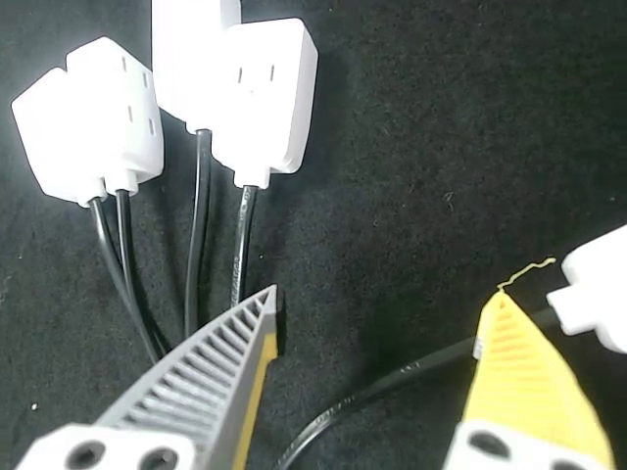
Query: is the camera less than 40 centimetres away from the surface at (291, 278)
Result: Yes.
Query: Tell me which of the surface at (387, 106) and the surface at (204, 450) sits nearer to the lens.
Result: The surface at (204, 450).
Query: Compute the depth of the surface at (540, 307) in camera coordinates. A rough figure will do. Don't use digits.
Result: Thirteen centimetres.
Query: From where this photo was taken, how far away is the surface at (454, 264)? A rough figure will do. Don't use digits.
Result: Fourteen centimetres.
